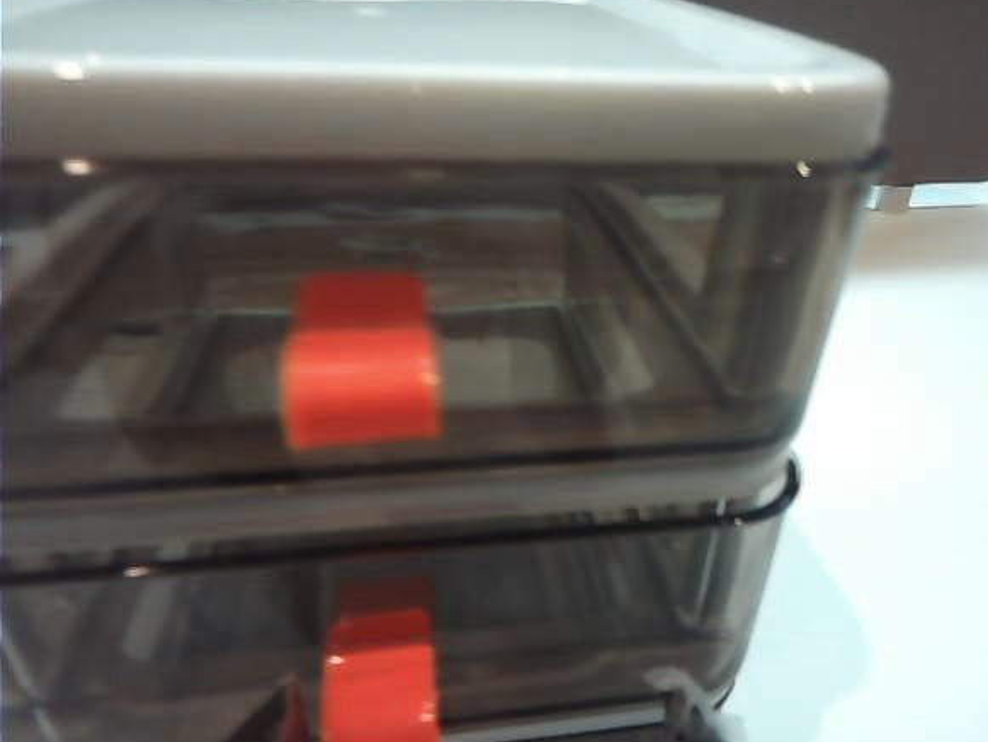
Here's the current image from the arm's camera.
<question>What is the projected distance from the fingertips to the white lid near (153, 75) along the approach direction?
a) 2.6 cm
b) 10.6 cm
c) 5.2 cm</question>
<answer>a</answer>
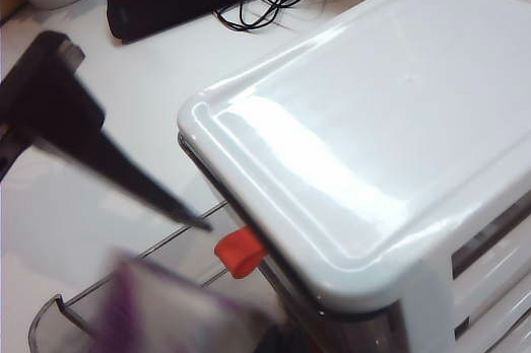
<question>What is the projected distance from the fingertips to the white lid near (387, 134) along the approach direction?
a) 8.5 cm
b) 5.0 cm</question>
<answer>a</answer>
